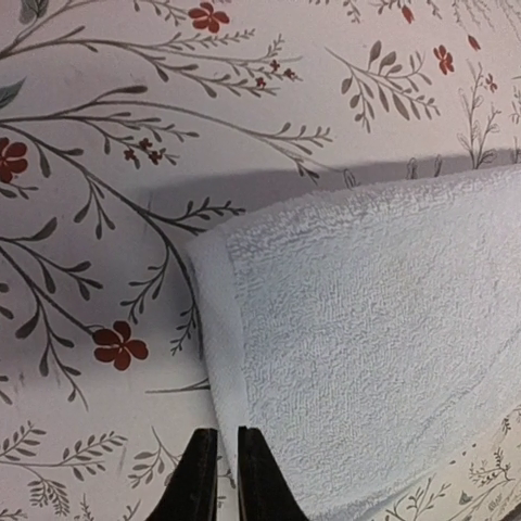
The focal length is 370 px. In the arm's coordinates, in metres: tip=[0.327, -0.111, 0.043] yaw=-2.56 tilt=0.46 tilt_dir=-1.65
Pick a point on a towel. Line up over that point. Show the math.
Towel: pixel (380, 319)
Spot straight below the gripper: (196, 384)
Gap right in the picture: about 0.075 m
Gap up in the picture: about 0.021 m
Picture right, in the arm's axes = (cos(yaw), sin(yaw)) = (cos(-2.56), sin(-2.56)) = (-0.836, -0.549)
Picture up, in the arm's axes = (-sin(yaw), cos(yaw)) = (0.549, -0.836)
Move = gap right * picture right + gap up * picture up = 0.075 * (-0.836, -0.549) + 0.021 * (0.549, -0.836) = (-0.051, -0.059) m
Goal = tip + move = (0.327, -0.111) + (-0.051, -0.059) = (0.276, -0.170) m
Distance to move = sqrt((-0.051)^2 + (-0.059)^2) = 0.078 m
Lined up before the move (within 0.02 m)? 0.078 >= 0.02, so no
